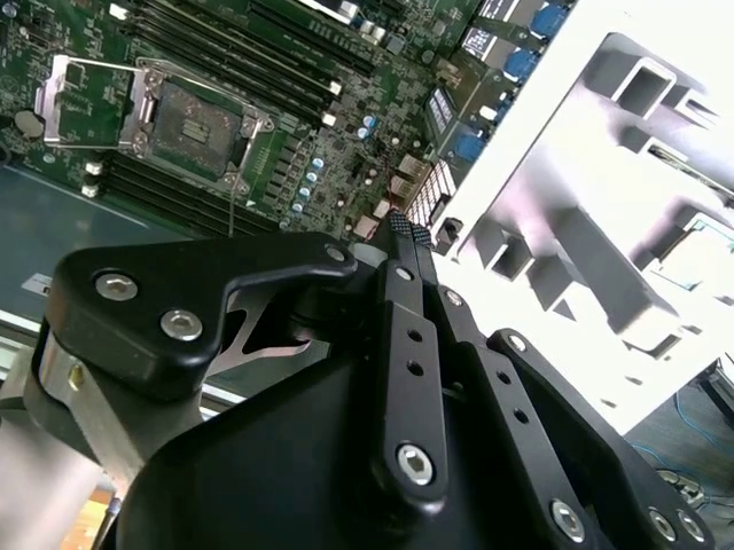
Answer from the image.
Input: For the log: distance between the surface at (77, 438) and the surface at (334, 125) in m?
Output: 0.287
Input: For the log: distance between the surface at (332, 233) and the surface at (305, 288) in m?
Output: 0.277
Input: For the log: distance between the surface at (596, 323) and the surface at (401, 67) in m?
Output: 0.303
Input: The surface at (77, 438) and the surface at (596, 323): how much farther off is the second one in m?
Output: 0.357
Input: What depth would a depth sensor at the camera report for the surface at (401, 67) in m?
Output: 0.311
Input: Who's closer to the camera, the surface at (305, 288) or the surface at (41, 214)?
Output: surface at (305, 288)
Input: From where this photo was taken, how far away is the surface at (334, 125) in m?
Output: 0.331
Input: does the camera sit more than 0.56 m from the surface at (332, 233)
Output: nope
